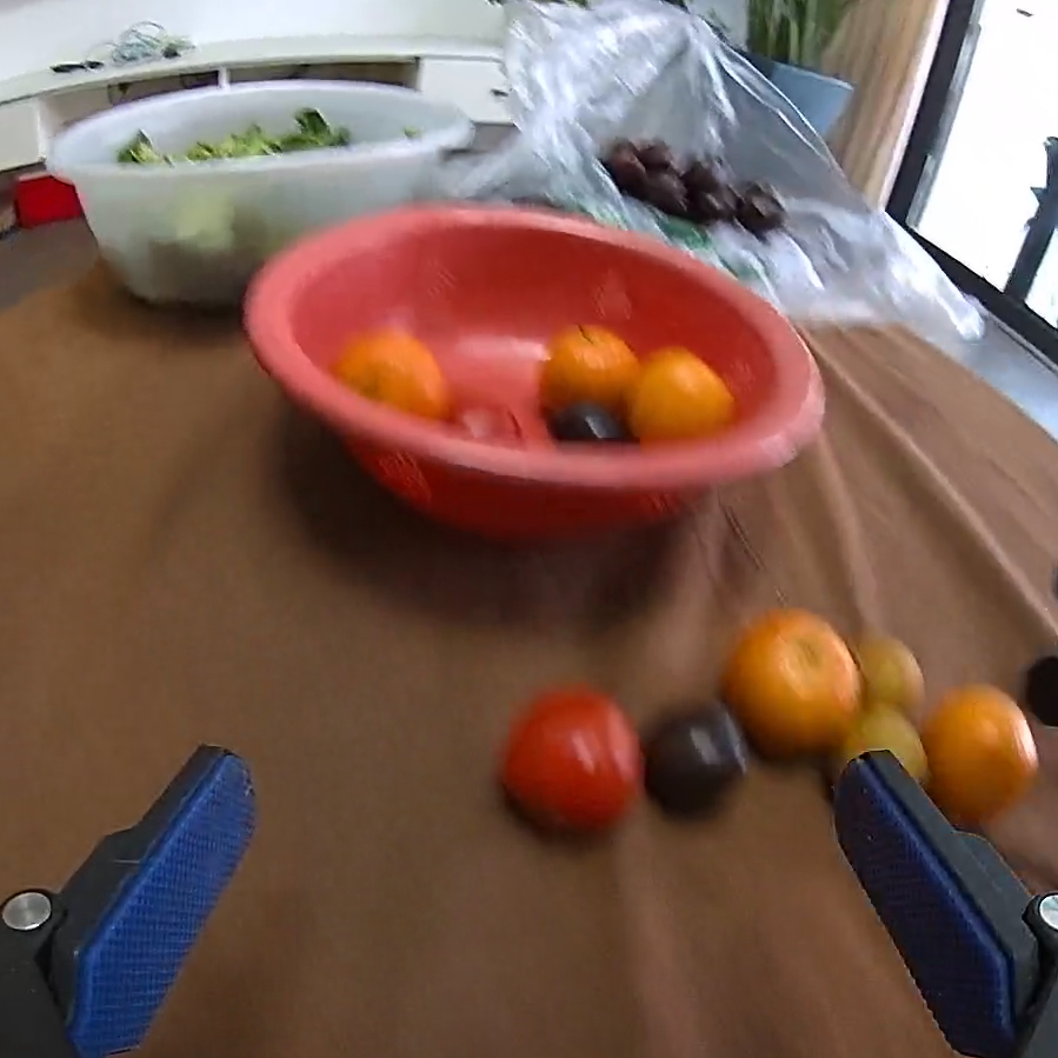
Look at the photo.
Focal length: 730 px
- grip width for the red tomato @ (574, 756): 0.032 m
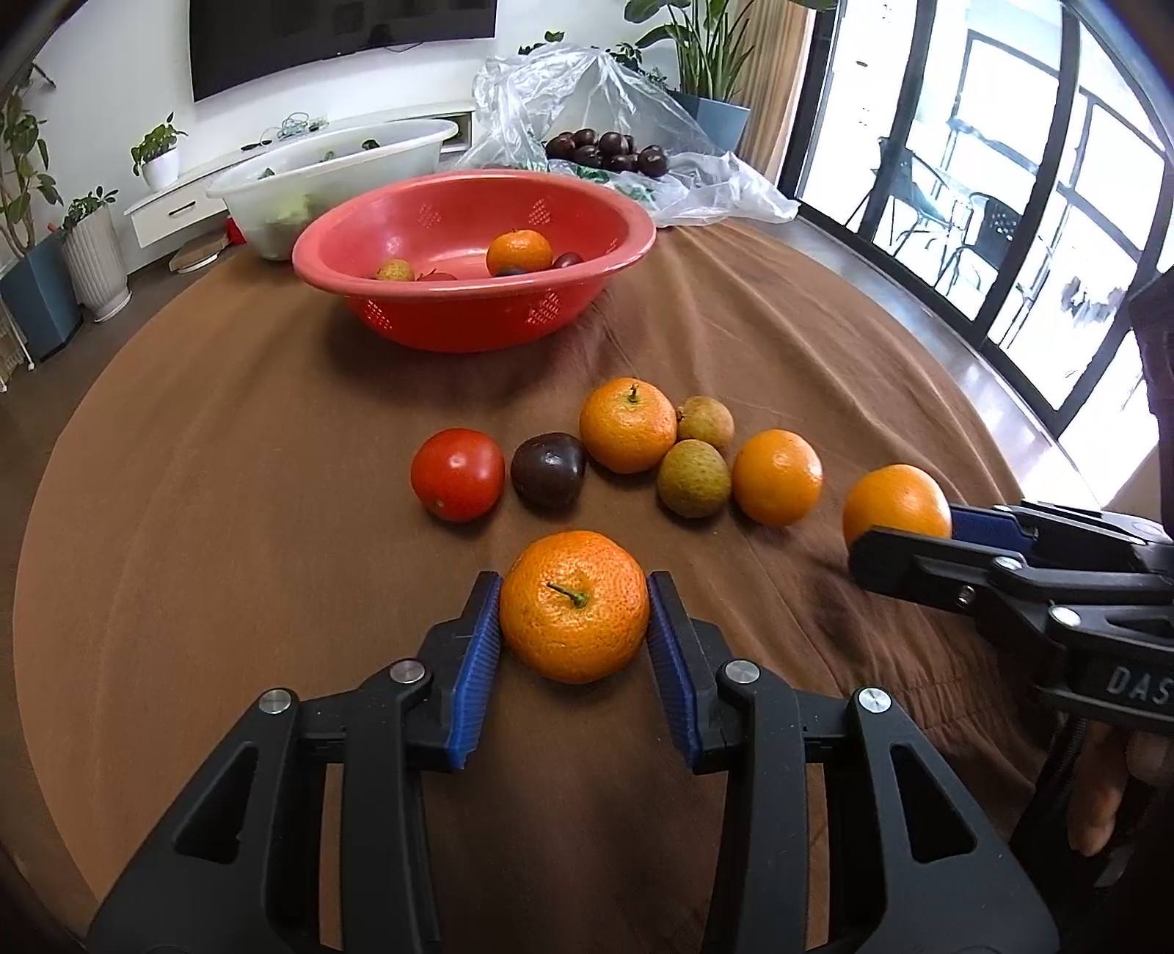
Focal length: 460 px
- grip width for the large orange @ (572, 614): 0.038 m
